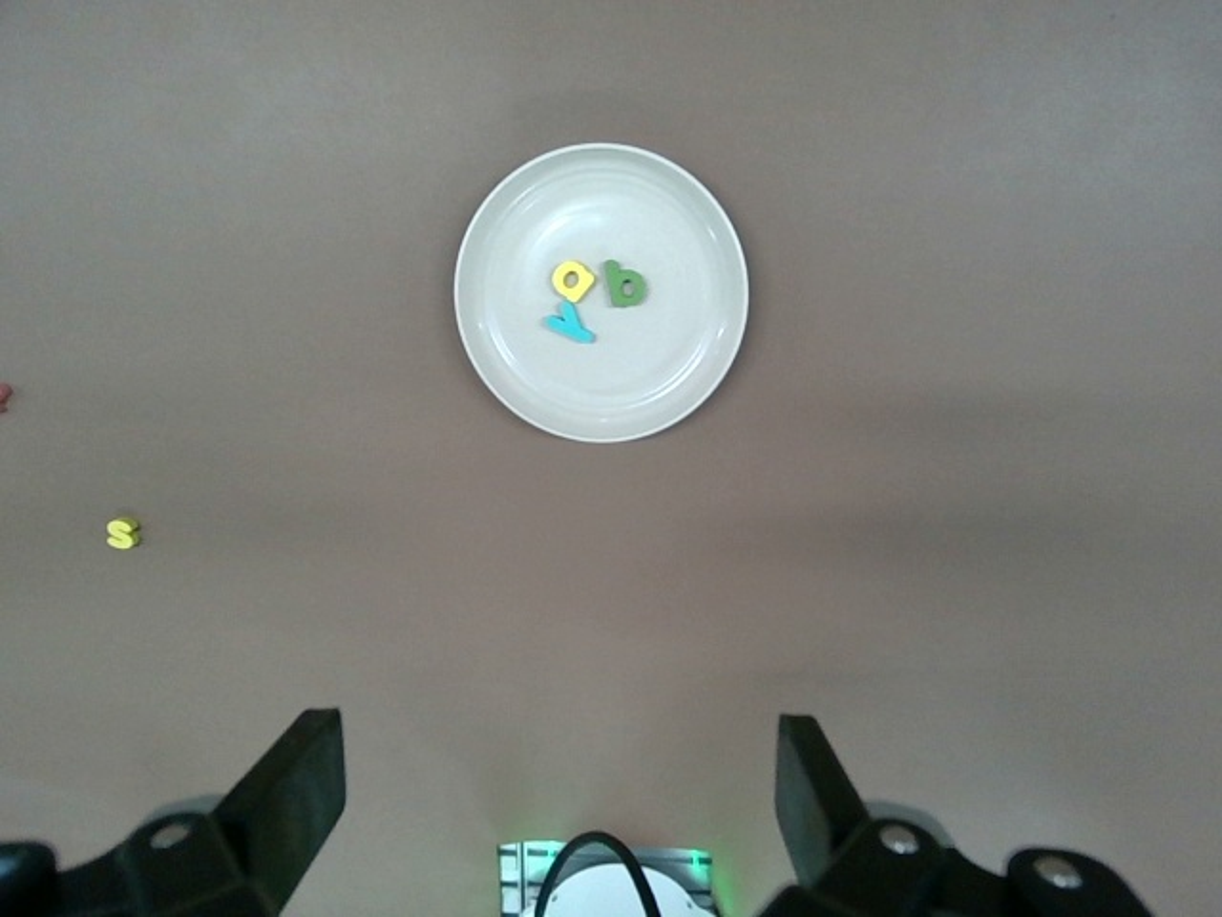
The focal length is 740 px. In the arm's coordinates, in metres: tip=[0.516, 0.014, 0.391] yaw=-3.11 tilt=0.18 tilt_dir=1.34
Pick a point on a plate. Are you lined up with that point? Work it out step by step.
Plate: at (608, 363)
Where the gripper would land: (620, 390)
Offset right in the image ~ -0.008 m
Offset up in the image ~ 0.019 m
Image right, in the arm's axes = (cos(yaw), sin(yaw)) = (cos(-3.11), sin(-3.11)) = (-1.000, -0.032)
Image up, in the arm's axes = (-sin(yaw), cos(yaw)) = (0.032, -1.000)
Move = offset right * image right + offset up * image up = -0.008 * (-1.000, -0.032) + 0.019 * (0.032, -1.000) = (0.009, -0.019) m
Target = tip + move = (0.516, 0.014) + (0.009, -0.019) = (0.525, -0.005) m
Length of the move = sqrt(0.009**2 + (-0.019)**2) = 0.021 m
Lined up (within 0.02 m)? 0.021 >= 0.02, so no
